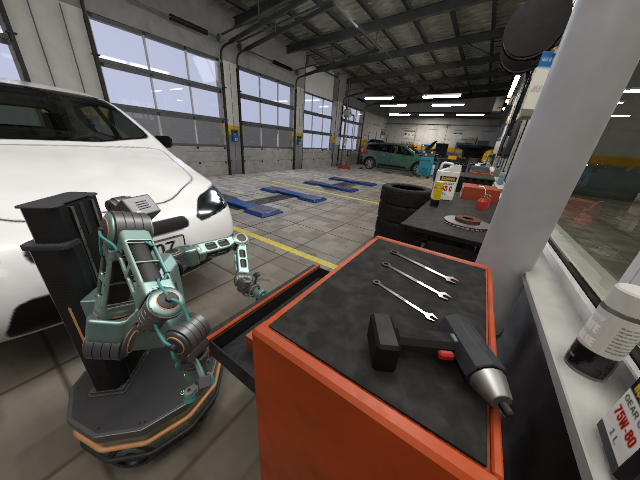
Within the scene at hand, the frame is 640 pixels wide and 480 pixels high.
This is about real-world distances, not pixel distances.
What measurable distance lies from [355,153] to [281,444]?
15741 millimetres

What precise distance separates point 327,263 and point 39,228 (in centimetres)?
214.1

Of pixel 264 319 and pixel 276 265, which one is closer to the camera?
pixel 264 319

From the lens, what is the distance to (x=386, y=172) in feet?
38.627

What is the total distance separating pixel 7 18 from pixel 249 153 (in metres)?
5.184

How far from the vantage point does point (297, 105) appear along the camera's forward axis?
30.990 feet

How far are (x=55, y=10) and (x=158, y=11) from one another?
70.23 inches

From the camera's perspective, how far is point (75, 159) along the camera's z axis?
1.433 metres

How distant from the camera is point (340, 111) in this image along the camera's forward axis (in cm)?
1212.3

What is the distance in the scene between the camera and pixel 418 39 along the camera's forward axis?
7790 millimetres

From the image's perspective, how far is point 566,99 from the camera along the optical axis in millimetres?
696

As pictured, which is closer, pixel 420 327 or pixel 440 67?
pixel 420 327

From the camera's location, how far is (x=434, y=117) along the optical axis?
613.06 inches

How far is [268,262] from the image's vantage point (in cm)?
251.0

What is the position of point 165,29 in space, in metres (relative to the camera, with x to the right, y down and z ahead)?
(-3.597, -4.901, 5.329)

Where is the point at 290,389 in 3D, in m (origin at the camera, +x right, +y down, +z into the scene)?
(-0.063, 0.320, 0.490)

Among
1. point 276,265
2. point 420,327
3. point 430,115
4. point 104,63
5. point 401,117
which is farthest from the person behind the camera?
point 401,117

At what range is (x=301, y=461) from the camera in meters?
0.560

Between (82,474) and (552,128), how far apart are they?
2105 millimetres

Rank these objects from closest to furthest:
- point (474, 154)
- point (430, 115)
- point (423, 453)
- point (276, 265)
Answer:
point (423, 453), point (276, 265), point (474, 154), point (430, 115)

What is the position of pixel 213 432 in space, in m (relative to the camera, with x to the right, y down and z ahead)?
(-0.488, 0.883, 1.049)

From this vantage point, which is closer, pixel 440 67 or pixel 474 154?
pixel 474 154

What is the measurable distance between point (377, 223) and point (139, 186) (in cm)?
243.7
